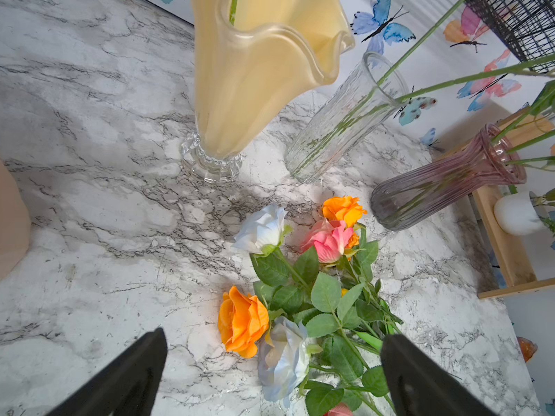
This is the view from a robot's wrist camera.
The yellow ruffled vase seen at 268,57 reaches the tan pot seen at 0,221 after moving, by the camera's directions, 20 centimeters left, 11 centimeters down and 1 centimeter forward.
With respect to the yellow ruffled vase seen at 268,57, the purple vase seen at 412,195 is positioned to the right in the frame.
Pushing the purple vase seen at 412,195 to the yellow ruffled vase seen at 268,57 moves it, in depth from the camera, closer
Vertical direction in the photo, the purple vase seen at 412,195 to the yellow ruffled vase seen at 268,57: up.
